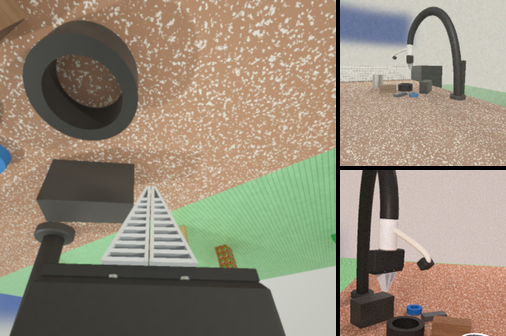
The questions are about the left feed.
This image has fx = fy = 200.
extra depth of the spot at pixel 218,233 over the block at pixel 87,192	201 centimetres
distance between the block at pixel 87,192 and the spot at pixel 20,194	19 centimetres
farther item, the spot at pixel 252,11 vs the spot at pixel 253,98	the spot at pixel 253,98
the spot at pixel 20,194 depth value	35 centimetres
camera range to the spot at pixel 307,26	22 centimetres
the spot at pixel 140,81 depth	23 centimetres
